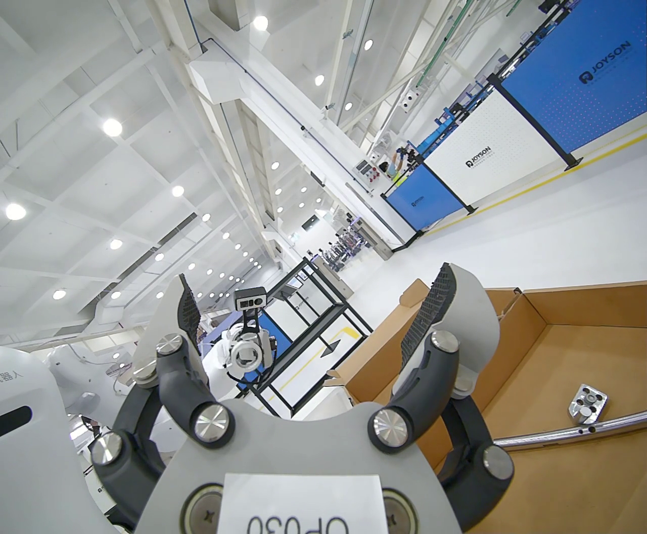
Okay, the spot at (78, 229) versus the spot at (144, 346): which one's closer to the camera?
the spot at (144, 346)

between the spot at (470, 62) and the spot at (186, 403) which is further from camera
the spot at (470, 62)

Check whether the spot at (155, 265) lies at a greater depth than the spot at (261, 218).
no

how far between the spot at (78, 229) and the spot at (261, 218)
about 3.24 m

